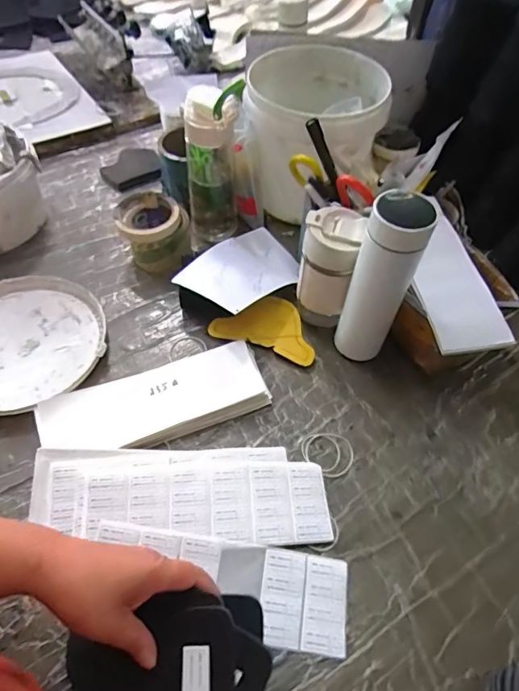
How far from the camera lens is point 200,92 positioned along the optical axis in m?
0.585

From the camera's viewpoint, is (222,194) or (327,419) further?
(222,194)

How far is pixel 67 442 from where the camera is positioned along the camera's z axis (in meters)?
0.501

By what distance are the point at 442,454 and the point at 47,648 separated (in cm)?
45.2

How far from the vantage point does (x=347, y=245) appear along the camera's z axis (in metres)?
0.525

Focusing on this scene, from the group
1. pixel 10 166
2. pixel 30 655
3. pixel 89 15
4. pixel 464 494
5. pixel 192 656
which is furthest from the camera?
pixel 89 15

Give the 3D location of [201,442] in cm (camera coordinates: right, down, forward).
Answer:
(-6.9, 11.6, 54.4)

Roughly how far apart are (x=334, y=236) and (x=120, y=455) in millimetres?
350

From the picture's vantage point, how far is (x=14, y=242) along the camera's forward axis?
2.338 ft

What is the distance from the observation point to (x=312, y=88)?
737 millimetres

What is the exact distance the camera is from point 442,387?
1.936ft

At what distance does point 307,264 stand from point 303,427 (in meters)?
0.203

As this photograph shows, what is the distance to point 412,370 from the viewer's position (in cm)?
60.2

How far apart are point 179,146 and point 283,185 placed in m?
0.175

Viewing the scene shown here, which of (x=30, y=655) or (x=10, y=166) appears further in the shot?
(x=10, y=166)

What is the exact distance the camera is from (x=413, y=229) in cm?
43.8

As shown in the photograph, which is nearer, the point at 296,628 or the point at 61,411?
the point at 296,628

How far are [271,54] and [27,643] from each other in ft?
2.644

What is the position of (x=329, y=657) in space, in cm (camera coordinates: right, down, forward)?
(6.4, 28.8, 41.9)

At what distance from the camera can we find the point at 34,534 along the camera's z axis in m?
0.341

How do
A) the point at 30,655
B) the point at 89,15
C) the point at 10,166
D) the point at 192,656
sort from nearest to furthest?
1. the point at 192,656
2. the point at 30,655
3. the point at 10,166
4. the point at 89,15

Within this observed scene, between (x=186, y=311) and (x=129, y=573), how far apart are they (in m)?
0.370

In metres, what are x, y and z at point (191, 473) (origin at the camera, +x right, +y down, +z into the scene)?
(-0.074, 0.138, 0.492)
